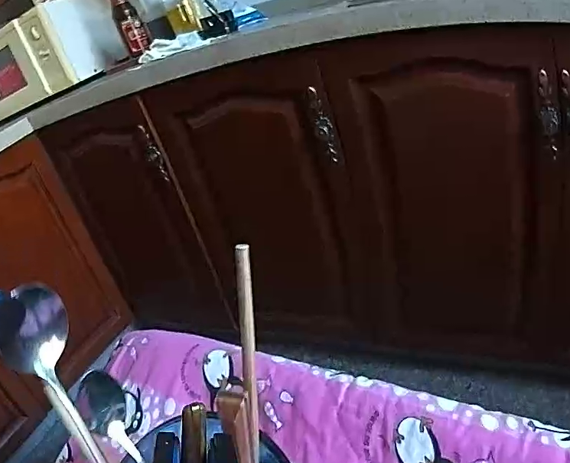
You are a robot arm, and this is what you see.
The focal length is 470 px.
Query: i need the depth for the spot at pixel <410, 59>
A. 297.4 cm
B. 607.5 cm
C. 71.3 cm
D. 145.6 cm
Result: C
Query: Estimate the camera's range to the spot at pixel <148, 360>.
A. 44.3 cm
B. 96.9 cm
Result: A
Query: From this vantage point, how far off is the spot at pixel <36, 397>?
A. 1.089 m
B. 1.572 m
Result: A
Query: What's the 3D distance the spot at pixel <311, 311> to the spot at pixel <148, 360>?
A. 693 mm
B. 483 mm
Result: A
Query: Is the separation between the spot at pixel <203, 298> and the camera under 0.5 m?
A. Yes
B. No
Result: B
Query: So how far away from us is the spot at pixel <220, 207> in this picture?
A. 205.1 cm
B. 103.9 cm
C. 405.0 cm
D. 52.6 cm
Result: B
